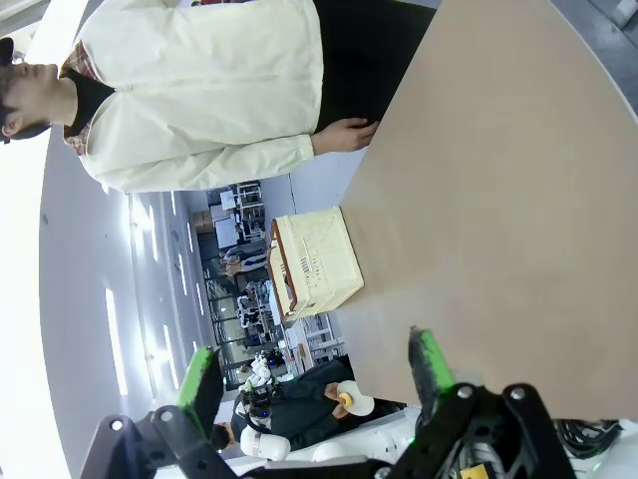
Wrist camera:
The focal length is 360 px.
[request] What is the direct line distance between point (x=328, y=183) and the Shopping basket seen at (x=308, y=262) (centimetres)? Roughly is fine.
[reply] I get 242 cm.
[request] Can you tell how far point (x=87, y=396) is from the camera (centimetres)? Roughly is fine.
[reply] Looks like 217 cm.
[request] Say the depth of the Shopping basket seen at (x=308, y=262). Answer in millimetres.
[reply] Around 981 mm.
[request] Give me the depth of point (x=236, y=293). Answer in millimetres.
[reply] Somewhere near 4879 mm.
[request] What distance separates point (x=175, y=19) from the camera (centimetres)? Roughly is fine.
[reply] It's about 57 cm away.
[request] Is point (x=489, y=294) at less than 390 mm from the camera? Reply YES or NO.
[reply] NO
